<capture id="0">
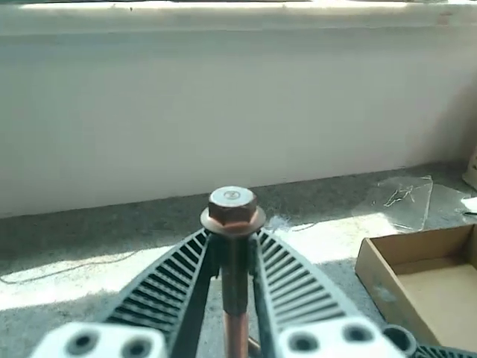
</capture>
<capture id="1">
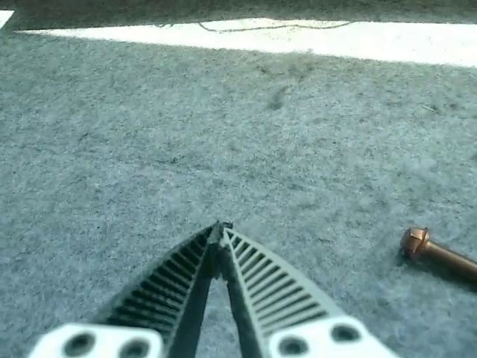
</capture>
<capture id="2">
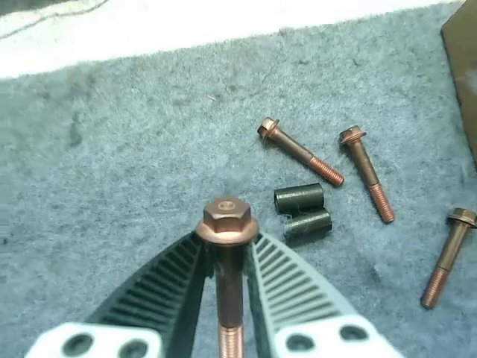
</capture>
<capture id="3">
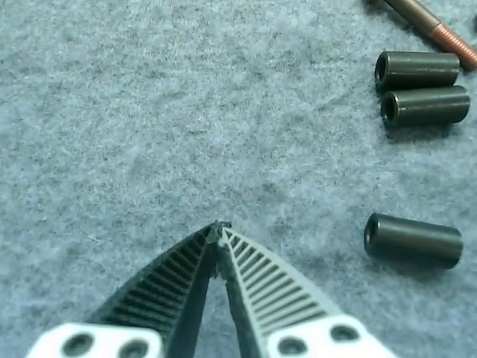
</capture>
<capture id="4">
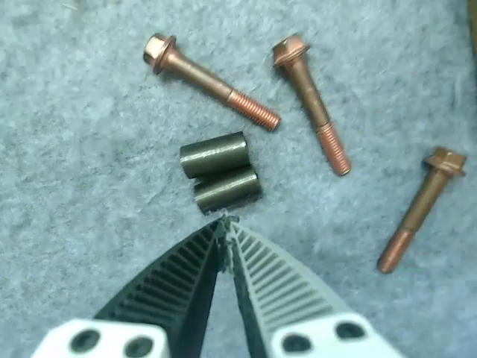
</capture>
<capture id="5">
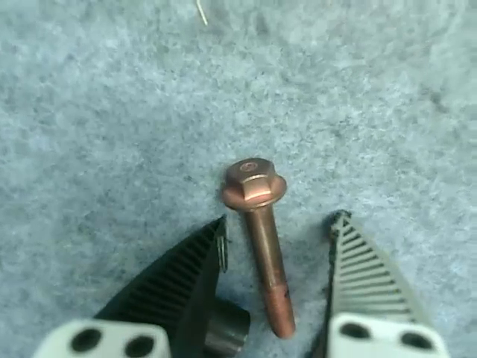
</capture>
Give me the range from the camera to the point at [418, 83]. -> It's roughly 4.2 inches from the lens.
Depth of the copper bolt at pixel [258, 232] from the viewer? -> Close to 4.3 inches.
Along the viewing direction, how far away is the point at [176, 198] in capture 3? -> About 6.4 inches.
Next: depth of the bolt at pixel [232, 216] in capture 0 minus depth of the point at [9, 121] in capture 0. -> -12.2 inches.
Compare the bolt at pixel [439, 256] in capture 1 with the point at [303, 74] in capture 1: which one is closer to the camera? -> That would be the bolt at pixel [439, 256] in capture 1.
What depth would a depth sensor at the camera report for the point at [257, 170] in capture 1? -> Maybe 9.6 inches.
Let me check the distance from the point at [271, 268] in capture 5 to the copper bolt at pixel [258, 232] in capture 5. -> That's roughly 0.6 inches.
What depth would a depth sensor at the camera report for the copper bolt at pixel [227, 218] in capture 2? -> Roughly 4.2 inches.
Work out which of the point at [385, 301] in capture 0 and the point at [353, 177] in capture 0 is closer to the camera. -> The point at [385, 301] in capture 0 is in front.
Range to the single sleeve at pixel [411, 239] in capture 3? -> Estimated at 5.4 inches.
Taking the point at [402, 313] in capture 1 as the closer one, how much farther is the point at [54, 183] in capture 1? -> 3.4 inches, approximately.
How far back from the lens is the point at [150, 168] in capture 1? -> 10.2 inches, roughly.
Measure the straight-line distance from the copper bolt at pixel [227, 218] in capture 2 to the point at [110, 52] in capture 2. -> That's roughly 9.3 inches.
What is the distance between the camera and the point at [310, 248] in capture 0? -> Depth: 17.0 inches.
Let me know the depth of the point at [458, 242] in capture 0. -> 16.0 inches.
